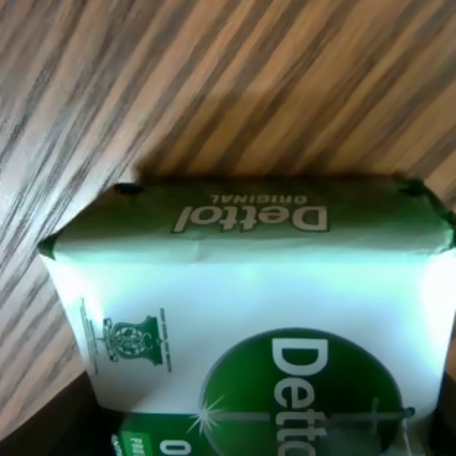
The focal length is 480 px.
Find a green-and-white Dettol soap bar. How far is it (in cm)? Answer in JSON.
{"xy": [258, 293], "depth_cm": 6.0}
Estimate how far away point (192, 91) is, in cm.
7.7
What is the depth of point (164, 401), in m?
0.07
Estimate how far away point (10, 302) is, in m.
0.10
